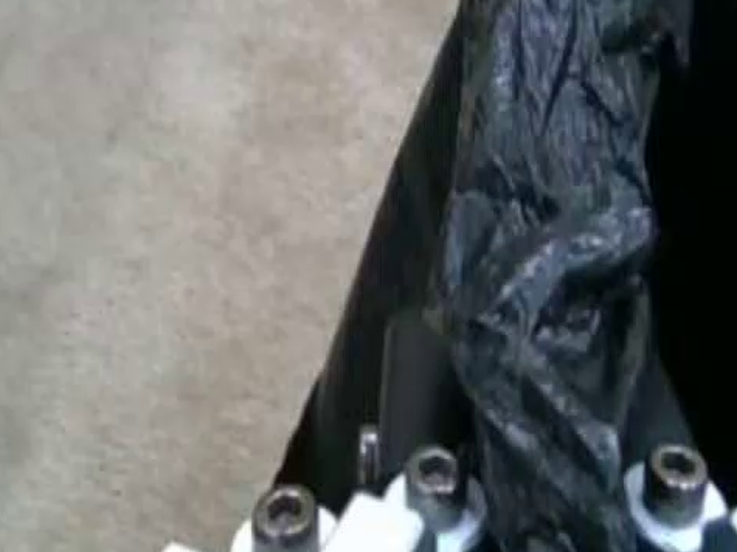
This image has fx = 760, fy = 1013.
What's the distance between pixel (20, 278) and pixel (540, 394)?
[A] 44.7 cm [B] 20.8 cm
[A] 44.7 cm
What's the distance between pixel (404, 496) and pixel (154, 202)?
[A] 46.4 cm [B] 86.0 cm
[A] 46.4 cm
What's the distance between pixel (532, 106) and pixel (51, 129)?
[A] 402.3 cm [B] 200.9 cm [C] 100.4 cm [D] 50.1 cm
[D] 50.1 cm
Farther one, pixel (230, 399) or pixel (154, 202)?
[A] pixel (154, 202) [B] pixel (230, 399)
[A] pixel (154, 202)
